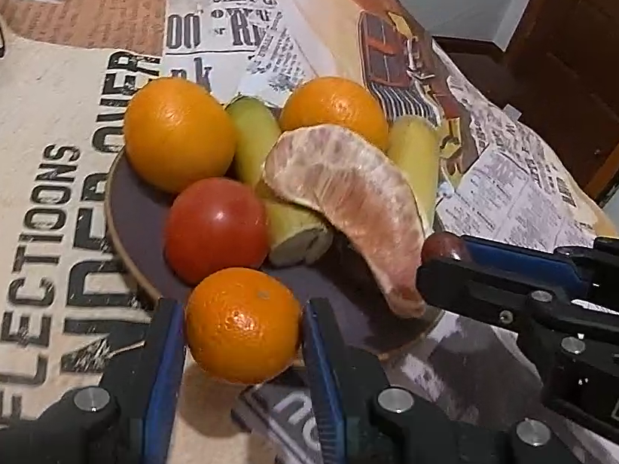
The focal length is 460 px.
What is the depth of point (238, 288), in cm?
11.9
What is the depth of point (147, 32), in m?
0.384
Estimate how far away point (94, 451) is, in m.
0.067
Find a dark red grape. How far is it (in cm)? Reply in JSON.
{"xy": [443, 246], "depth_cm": 16.1}
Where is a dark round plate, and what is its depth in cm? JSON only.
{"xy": [137, 222], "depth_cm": 21.9}
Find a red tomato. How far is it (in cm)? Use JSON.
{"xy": [218, 230], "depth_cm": 19.1}
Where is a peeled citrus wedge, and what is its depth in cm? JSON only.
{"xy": [359, 192], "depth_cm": 20.7}
